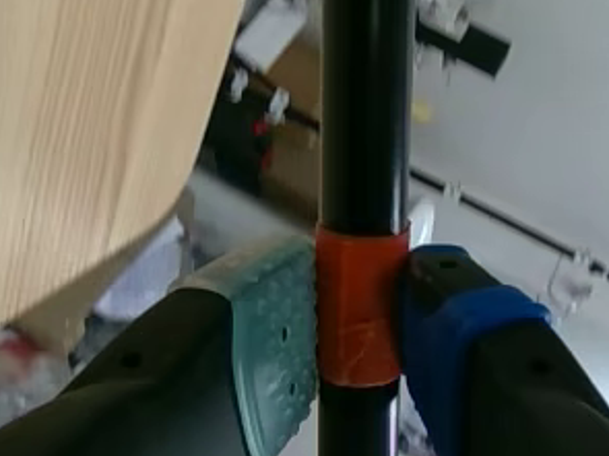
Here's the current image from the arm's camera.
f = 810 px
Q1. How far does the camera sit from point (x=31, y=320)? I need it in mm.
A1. 1776

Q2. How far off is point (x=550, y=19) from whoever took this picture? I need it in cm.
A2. 170.2

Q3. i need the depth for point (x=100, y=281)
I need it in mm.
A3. 1804

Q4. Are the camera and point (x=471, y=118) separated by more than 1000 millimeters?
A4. Yep.

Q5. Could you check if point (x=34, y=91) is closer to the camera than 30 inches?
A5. Yep.

